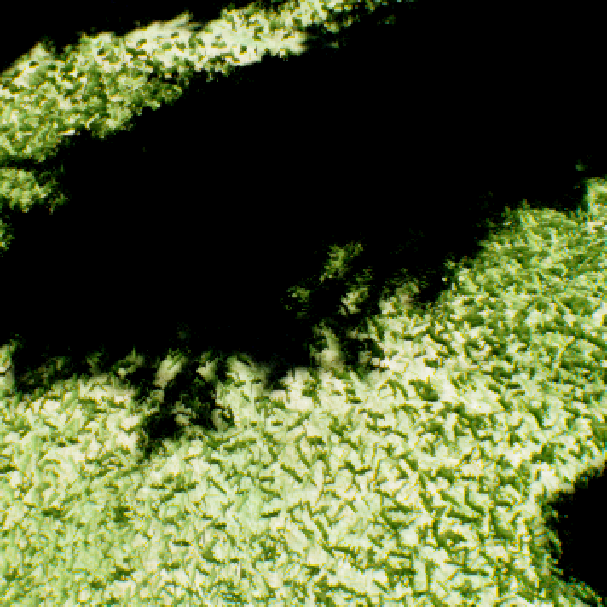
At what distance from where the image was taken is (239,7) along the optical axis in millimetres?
6274

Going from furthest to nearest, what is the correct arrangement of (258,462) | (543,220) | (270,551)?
(543,220)
(258,462)
(270,551)

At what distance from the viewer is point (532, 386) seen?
3.67 m

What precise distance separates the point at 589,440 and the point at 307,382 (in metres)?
1.59

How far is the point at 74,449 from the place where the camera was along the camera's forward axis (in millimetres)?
3252

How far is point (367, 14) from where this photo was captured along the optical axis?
606 centimetres

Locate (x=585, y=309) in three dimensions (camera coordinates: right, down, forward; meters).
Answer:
(1.79, 0.01, 3.96)

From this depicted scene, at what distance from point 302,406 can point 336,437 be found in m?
0.27

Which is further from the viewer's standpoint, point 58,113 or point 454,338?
point 58,113

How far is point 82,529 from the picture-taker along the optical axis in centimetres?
298

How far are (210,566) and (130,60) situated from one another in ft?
15.8

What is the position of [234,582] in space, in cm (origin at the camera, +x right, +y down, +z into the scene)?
(-39, 143, 297)

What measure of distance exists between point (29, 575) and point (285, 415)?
5.40ft

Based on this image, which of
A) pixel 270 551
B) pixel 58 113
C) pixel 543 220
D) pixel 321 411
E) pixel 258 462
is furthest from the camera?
pixel 58 113

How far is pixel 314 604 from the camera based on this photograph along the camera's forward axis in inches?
116

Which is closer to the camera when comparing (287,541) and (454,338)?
(287,541)

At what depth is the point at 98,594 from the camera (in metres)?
2.88

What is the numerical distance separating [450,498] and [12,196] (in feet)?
12.6

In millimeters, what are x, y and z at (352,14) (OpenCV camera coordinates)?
(533, -3339, 6162)

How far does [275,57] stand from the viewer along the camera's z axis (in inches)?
221

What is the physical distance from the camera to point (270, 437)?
3.38 meters

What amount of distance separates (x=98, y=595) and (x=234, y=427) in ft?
3.72

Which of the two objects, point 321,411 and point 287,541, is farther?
point 321,411
